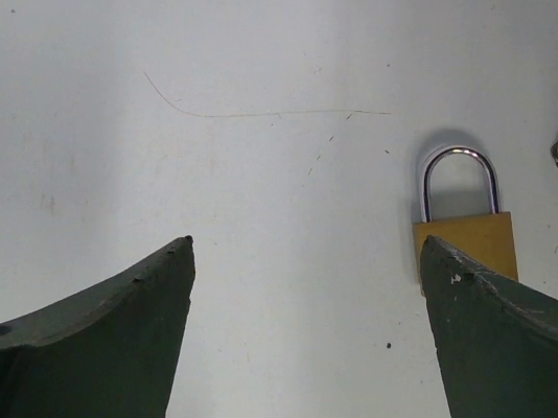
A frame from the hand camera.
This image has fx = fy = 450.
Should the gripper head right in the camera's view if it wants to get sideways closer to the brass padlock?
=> yes
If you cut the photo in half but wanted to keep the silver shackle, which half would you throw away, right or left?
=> left
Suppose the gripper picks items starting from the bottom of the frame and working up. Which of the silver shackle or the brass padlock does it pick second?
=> the silver shackle
